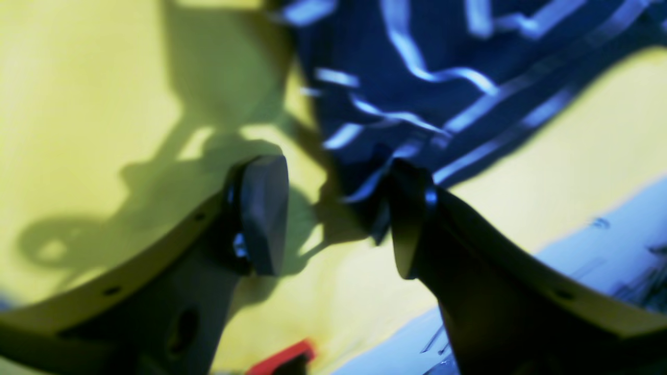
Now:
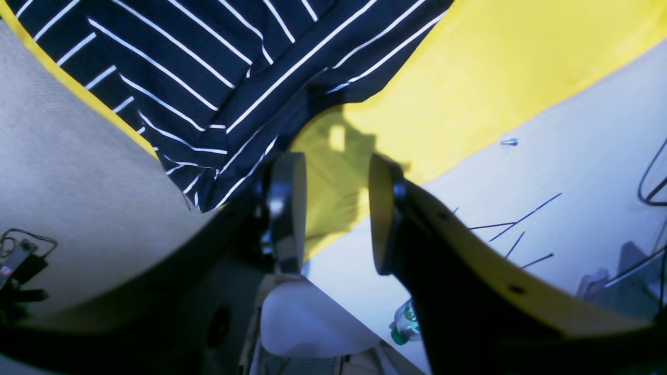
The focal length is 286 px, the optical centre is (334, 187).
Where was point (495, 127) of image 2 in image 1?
[589, 206]
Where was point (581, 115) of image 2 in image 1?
[664, 184]
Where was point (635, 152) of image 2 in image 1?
out of view
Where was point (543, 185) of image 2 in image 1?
[595, 251]
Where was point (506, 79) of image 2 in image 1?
[628, 155]
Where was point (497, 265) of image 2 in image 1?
on the gripper
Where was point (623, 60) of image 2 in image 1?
out of view
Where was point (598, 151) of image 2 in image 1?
[655, 214]
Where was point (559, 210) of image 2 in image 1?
[595, 268]
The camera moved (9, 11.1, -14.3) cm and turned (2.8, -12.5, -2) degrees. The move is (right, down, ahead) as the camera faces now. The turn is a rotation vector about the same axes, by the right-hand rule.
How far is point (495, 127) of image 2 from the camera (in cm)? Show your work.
Same point in image 1: (589, 206)
Lens distortion: small
With the camera's turn undone = (589, 206) rotated by (-2.8, 12.5, 2) degrees = (732, 240)
Parallax in x = 732 − 495 = 237 px
Pixels from centre = 732 − 334 = 398 px
Depth = (focal length × move right − pixels from centre × move ahead) ÷ parallax = (286 × 9 − 398 × (-14.3)) ÷ 237 = (2574 − (-5691.4)) ÷ 237 = 8265.4 ÷ 237 = 34.9 cm
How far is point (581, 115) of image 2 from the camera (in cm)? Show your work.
Same point in image 1: (664, 184)
Lens distortion: too large to triangulate
Estimated depth ≈ 35.0 cm
